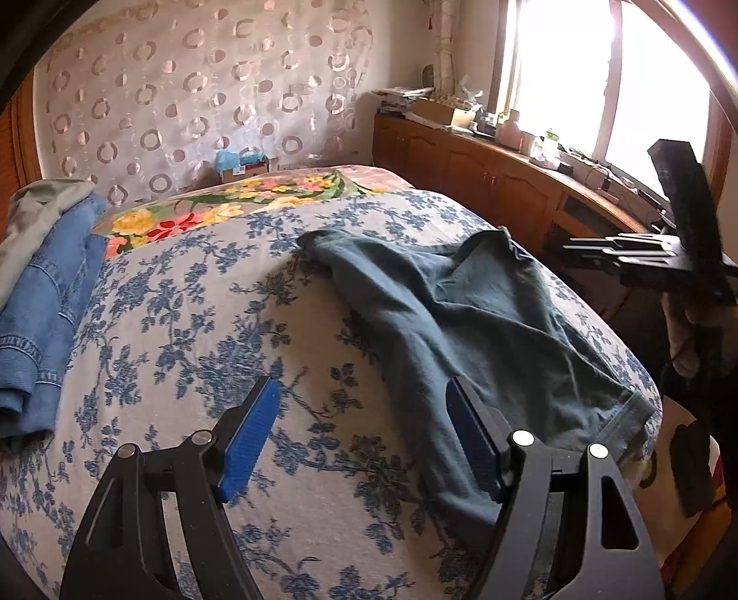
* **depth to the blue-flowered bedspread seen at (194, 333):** 7.4 inches
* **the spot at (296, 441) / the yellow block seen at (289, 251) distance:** Not visible
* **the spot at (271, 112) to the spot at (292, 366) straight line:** 72.7 inches
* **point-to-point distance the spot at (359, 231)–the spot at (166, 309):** 8.3 inches
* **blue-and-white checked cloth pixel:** Not in the image
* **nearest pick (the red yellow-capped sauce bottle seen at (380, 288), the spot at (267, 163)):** Red yellow-capped sauce bottle not found
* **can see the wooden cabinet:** True
